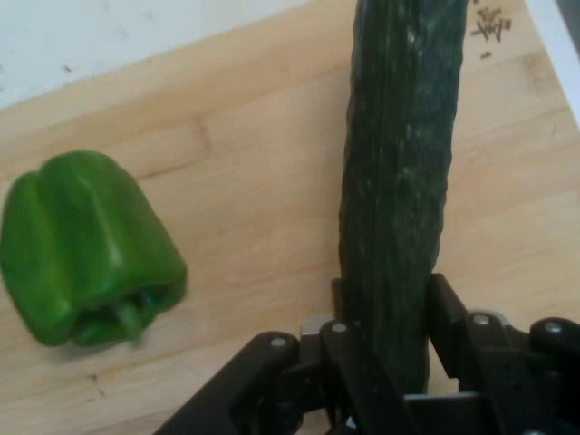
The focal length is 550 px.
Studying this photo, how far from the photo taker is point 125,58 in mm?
324

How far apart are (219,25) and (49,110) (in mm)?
109

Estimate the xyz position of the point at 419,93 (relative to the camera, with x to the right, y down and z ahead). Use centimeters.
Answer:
(3.7, -3.6, 16.1)

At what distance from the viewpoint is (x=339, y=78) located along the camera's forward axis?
0.943ft

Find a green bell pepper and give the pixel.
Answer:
(86, 249)

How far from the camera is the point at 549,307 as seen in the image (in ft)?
0.813

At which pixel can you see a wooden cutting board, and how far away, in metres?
(254,181), 0.285 metres

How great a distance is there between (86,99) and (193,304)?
0.137 meters

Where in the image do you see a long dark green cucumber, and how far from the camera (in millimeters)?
[399,163], 165 millimeters

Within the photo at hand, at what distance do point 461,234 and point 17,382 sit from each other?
235 millimetres

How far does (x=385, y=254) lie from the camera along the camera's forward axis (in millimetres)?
169

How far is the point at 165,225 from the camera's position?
288 mm

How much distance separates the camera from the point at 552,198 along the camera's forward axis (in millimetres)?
257

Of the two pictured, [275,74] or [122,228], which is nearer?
[122,228]

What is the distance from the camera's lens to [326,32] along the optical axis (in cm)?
29.5

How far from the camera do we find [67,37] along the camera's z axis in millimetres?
335

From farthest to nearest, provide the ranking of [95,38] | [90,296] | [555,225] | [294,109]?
[95,38], [294,109], [555,225], [90,296]

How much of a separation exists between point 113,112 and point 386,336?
0.213 m

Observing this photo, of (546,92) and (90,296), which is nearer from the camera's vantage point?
(90,296)

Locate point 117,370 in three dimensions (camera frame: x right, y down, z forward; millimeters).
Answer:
(-87, 77, 276)
